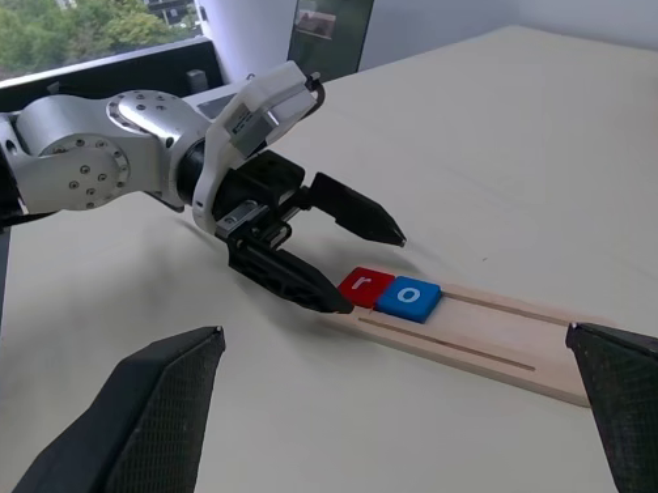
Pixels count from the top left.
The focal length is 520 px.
Input: Jaw opening for the blue block?
[A] 0.033m
[B] 0.261m
[C] 0.131m
[D] 0.066m
Output: [A] 0.033m
Input: Tell me how far into the scene the long pale wooden tray sits, measured from the camera.
[A] 0.508m
[B] 0.294m
Output: [B] 0.294m
